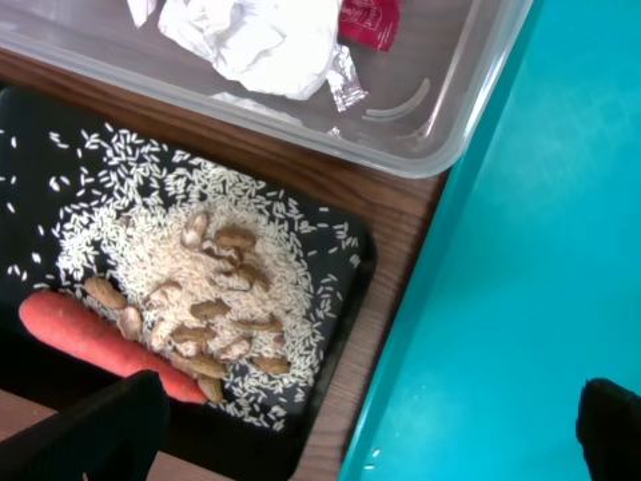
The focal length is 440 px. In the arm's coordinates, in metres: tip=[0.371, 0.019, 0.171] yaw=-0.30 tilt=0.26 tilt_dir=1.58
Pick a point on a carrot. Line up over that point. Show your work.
Carrot: pixel (59, 321)
Going straight down, the gripper lands at: (397, 237)
Error right in the picture ≈ -0.216 m
Error up in the picture ≈ -0.056 m
Picture right, in the arm's axes = (cos(yaw), sin(yaw)) = (cos(-0.30), sin(-0.30)) = (0.955, -0.296)
Picture up, in the arm's axes = (-sin(yaw), cos(yaw)) = (0.296, 0.955)
Move = error right × picture right + error up × picture up = -0.216 × (0.955, -0.296) + (-0.056) × (0.296, 0.955) = (-0.223, 0.010) m
Target = tip + move = (0.371, 0.019) + (-0.223, 0.010) = (0.148, 0.029) m
Distance to move = √((-0.223)² + 0.010²) = 0.223 m
Already lined up (within 0.02 m)? 0.223 ≥ 0.02, so no
